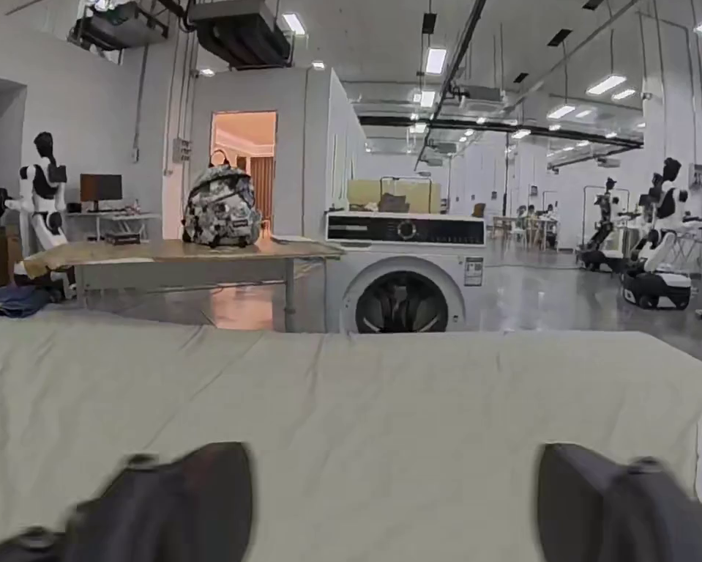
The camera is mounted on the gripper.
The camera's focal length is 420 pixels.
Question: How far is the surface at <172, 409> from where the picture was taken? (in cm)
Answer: 59.1 centimetres or so.

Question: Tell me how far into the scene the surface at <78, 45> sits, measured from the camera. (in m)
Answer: Maybe 4.596 metres.

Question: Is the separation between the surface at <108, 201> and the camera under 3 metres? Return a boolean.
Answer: False

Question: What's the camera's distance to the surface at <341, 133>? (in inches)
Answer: Approximately 277.7 inches.

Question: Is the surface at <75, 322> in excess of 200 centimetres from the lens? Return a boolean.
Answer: False

